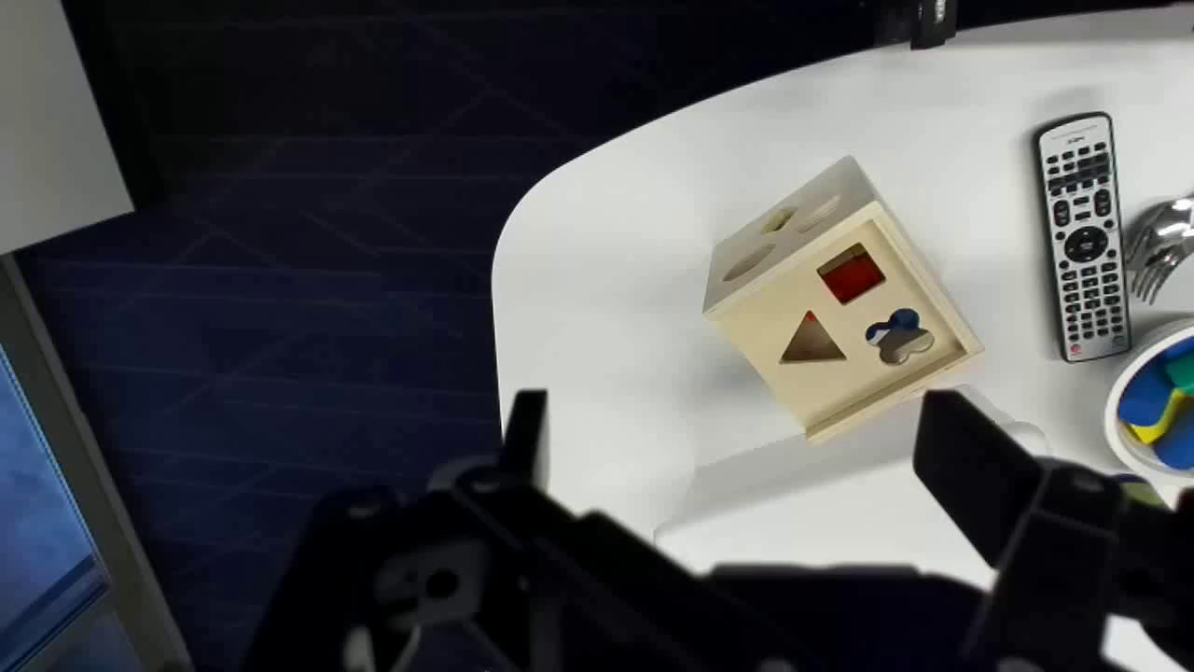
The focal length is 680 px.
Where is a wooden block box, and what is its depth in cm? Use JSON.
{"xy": [826, 301], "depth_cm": 48.9}
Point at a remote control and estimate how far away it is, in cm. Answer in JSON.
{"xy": [1075, 143], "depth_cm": 51.2}
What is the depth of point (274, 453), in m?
1.968
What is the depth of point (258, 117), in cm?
151.8
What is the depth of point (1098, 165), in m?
0.516
